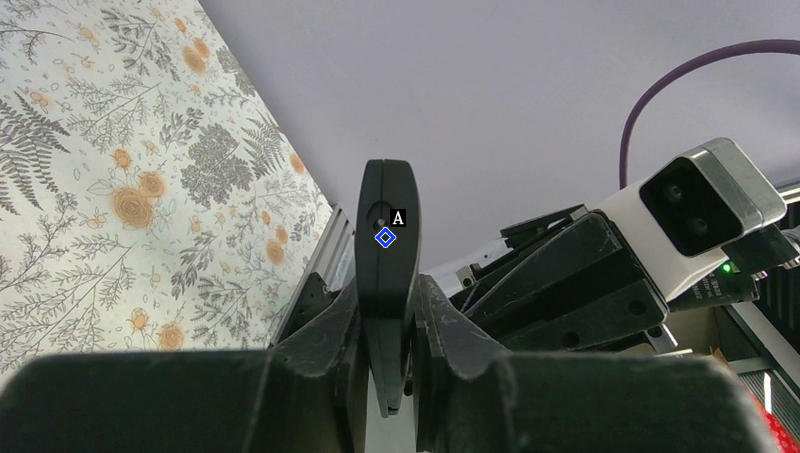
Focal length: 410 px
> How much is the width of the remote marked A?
11 mm
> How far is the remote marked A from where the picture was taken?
84 mm
